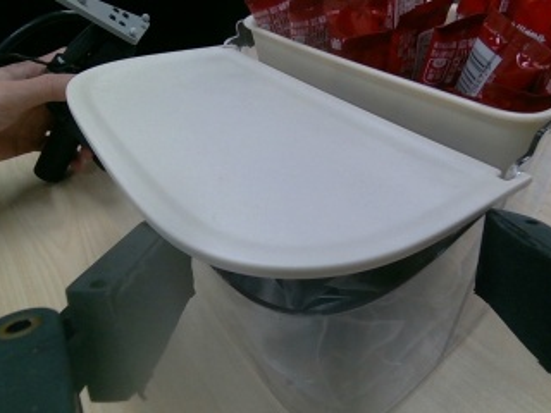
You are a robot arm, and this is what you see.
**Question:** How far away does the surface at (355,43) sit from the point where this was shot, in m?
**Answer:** about 0.148 m

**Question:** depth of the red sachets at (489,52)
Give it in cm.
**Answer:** about 12.3 cm

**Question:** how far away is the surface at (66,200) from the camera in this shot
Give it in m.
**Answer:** about 0.337 m

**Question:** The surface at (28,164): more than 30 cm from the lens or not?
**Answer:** yep

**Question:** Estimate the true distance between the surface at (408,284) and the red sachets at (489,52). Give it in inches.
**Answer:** about 3.4 in

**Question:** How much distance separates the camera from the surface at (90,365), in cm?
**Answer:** about 7.1 cm

